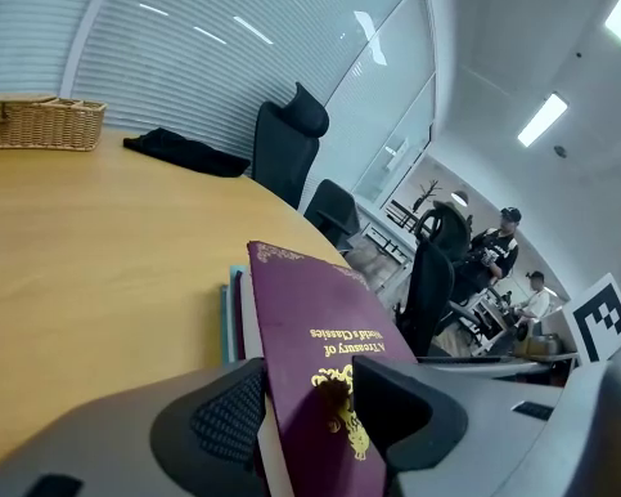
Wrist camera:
1. Is point (433, 304) or is the book at (319, 361) the farther one from the camera?
That's point (433, 304).
2. For this image, determine the depth of point (207, 310). [m]
That's 0.165 m.
3. Find how much deeper point (381, 201) is than point (304, 177) in this image. [m]
My estimate is 2.225 m.
4. Which object has the greater depth, point (183, 343) or point (307, 128)?
point (307, 128)
5. How far does the camera sit from point (256, 197)? [m]
Around 0.483 m.
